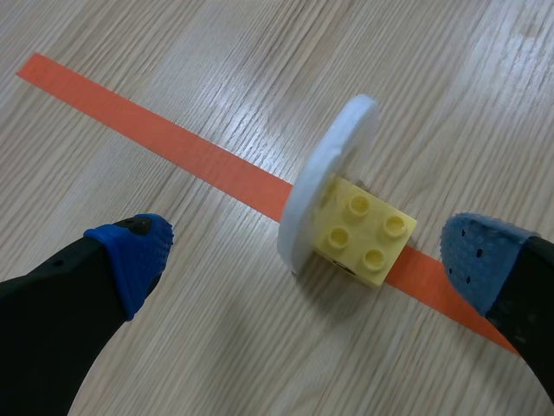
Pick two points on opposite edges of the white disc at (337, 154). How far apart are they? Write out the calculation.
Physical span ≈ 5.6 cm
Edge pixels: (281, 255), (370, 98)
Apparent span = √((370 − 281)² + (255 − 98)²) = 180 px
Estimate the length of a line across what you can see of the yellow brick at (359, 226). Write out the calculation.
Physical span ≈ 3.4 cm
Edge pixels: (337, 265), (377, 197)
Apparent span = √((377 − 337)² + (265 − 197)²) = 79 px
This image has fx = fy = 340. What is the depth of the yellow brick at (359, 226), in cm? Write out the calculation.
Distance from the camera = focal length × physical span / apparent span = 340 × 3.4 / 79 = 14.6 cm
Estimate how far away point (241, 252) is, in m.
0.17
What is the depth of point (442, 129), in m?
0.17
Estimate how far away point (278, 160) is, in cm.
18.1
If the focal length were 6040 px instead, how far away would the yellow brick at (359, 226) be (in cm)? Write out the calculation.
Distance from the camera = focal length × physical span / apparent span = 6040 × 3.4 / 79 = 259.9 cm
